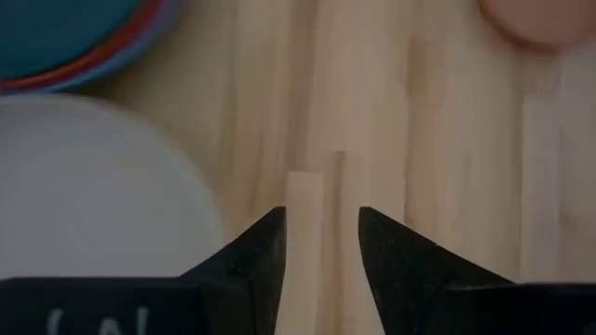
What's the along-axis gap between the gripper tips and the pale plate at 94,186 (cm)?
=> Approximately 18.5 cm.
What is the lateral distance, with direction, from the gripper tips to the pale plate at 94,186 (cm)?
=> That's 22.1 cm left.
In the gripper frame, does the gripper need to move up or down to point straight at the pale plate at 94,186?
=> It's down.
